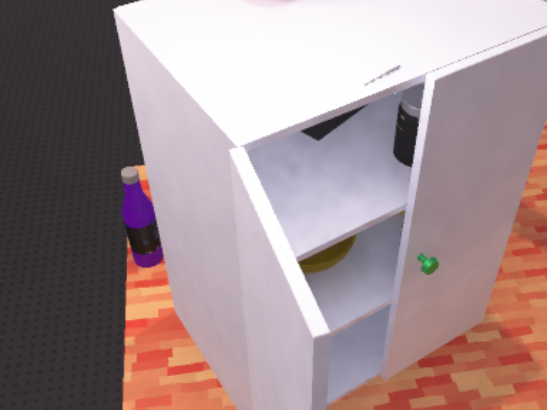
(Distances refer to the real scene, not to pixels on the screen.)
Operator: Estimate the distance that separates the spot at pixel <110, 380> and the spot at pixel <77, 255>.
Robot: 0.58 metres
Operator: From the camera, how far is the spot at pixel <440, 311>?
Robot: 1.13 metres
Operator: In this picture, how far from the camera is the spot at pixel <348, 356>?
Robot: 1.21 metres
